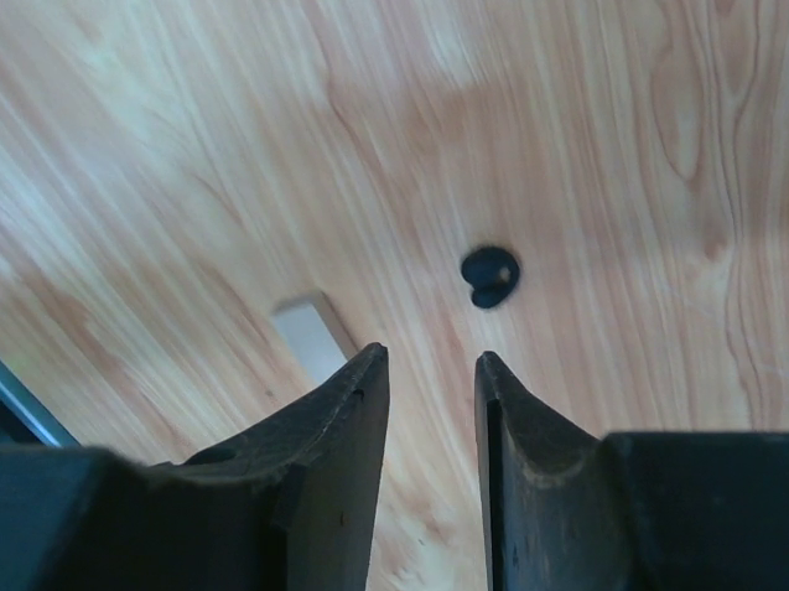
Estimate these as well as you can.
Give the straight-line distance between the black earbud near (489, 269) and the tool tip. approx. 0.067 m
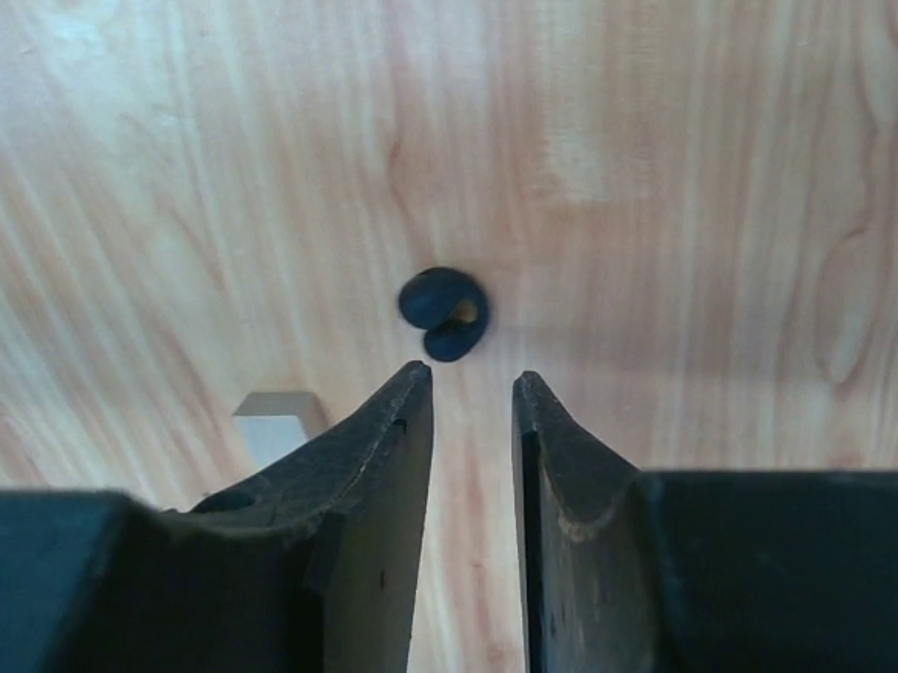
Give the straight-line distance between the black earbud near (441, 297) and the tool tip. approx. 0.034 m
